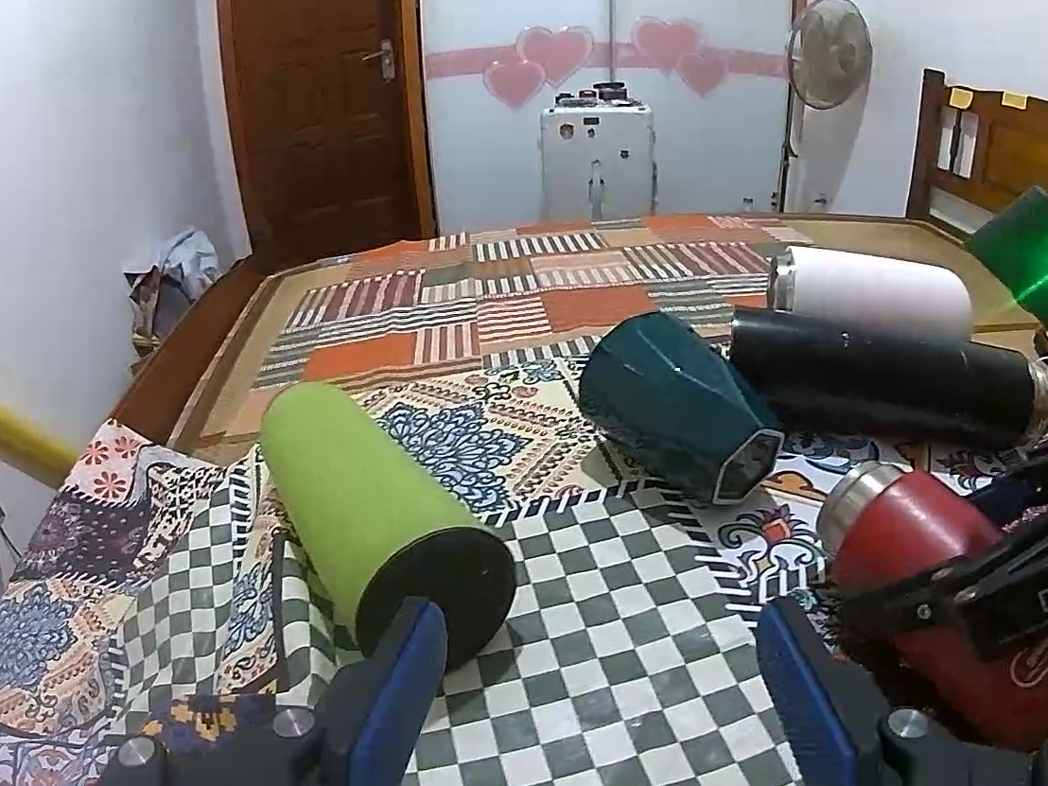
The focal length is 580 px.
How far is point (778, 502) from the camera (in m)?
0.283
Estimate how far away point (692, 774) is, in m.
0.172
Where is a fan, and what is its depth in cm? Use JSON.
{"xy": [830, 38], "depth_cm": 144.5}
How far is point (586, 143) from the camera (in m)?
1.672
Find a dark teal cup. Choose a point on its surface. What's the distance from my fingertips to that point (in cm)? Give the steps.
Where the fingertips would meet: at (602, 609), depth ≈ 13.1 cm
Dark teal cup: at (657, 389), depth ≈ 26.6 cm
Ahead = object depth - fingertip depth = 26.6 - 13.1 = 13.5 cm
Right of the fingertips ≈ 2.5 cm
Down from the fingertips ≈ -6.6 cm
Distance = sqrt(ahead^2 + right^2 + down^2) = sqrt(13.5^2 + 2.5^2 + (-6.6)^2) = 15.2 cm
